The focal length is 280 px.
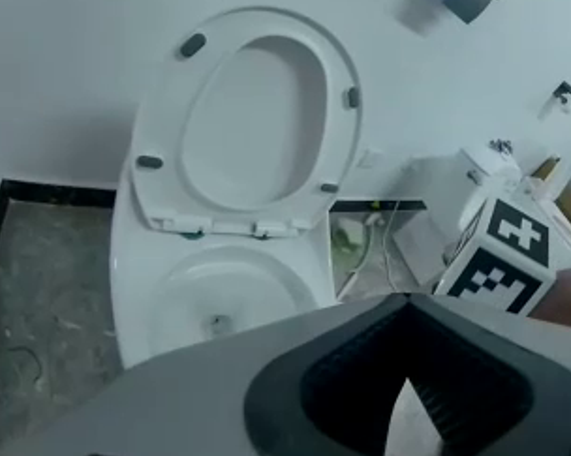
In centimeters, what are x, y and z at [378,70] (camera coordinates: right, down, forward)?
(26.1, -48.6, 75.4)

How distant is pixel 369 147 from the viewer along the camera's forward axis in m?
1.041

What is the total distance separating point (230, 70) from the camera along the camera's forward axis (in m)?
0.415

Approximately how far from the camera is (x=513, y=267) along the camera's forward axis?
149 millimetres

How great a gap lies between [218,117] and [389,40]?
568mm

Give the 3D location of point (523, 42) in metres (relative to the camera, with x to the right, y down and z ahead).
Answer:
(0.895, -0.723, 0.679)

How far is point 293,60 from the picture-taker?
1.397 feet

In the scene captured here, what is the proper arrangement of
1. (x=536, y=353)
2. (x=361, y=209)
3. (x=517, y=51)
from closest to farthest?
1. (x=536, y=353)
2. (x=517, y=51)
3. (x=361, y=209)

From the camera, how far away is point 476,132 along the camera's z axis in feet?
3.626

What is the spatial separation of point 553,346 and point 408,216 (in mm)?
1498

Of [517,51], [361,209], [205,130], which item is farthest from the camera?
[361,209]

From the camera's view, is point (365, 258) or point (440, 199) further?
point (365, 258)

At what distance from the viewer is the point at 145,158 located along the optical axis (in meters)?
0.461

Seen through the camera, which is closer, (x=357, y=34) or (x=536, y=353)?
(x=536, y=353)

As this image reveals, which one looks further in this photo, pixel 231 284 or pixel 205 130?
pixel 231 284

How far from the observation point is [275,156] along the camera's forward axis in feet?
1.797

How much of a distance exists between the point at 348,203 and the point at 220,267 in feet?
2.712

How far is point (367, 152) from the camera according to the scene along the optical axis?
1070 millimetres

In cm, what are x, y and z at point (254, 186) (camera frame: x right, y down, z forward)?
(-6.1, -7.8, 57.3)

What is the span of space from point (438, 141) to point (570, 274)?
3.677 ft

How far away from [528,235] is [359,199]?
3.932 ft

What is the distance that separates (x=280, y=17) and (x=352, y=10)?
1.231 ft

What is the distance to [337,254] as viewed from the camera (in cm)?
122.4
